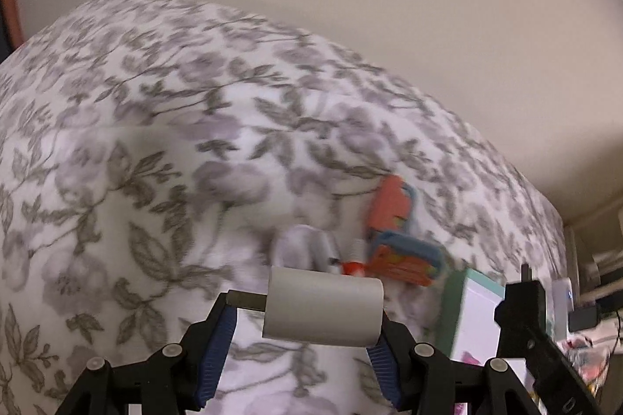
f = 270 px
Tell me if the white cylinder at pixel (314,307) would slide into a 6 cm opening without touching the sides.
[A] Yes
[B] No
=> A
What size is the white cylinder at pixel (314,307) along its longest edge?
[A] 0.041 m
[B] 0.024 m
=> A
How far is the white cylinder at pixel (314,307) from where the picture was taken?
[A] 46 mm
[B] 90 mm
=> B
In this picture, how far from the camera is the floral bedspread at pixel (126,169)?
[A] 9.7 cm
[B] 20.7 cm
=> B
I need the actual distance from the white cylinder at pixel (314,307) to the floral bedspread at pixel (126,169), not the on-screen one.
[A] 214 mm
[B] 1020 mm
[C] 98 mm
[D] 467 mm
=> A
